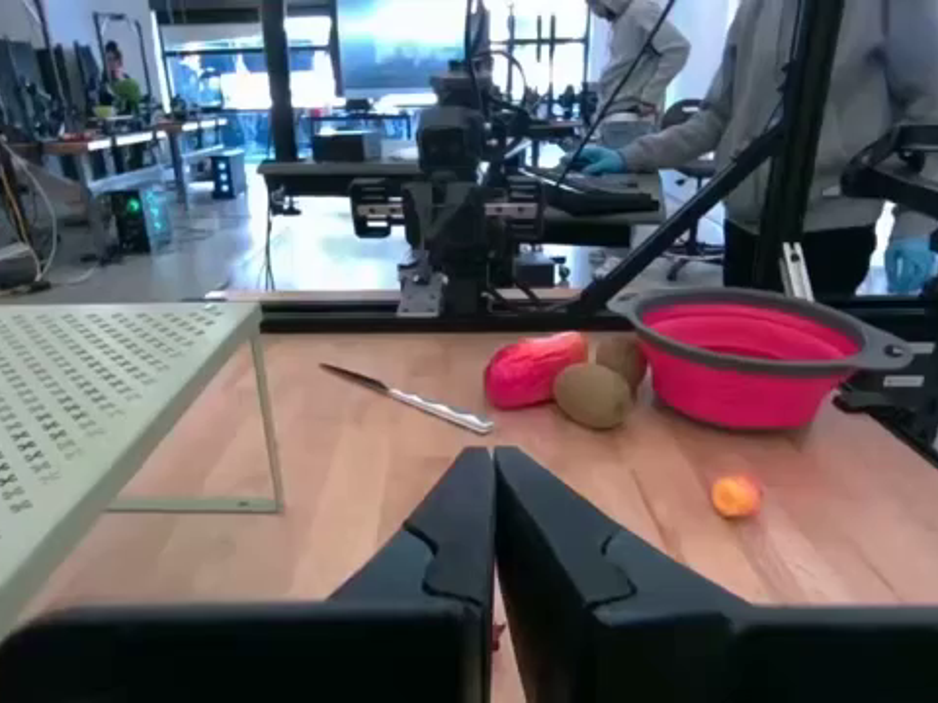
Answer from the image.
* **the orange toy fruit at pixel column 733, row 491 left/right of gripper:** right
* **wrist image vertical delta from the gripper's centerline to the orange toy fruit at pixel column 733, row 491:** down: 0.176 meters
